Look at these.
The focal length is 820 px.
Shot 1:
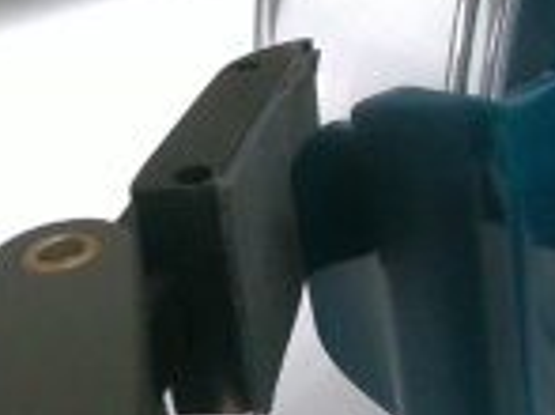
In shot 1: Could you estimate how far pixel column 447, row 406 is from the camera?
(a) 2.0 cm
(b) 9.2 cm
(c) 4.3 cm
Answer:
b
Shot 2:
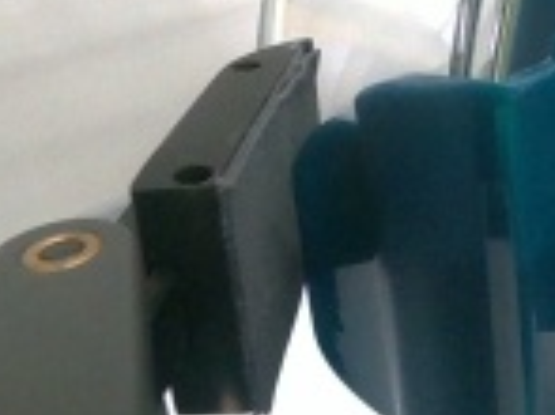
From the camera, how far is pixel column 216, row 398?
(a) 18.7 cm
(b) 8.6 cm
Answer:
b
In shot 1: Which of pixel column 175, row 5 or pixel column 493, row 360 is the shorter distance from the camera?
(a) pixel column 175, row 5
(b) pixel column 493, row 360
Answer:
b
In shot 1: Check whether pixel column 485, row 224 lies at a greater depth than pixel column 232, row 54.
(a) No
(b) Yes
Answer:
a
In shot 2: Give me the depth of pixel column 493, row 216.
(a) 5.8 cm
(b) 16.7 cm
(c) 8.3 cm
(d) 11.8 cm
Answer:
c
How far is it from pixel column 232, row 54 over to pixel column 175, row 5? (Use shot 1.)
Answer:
2.2 cm
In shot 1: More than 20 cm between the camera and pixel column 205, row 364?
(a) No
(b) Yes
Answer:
a
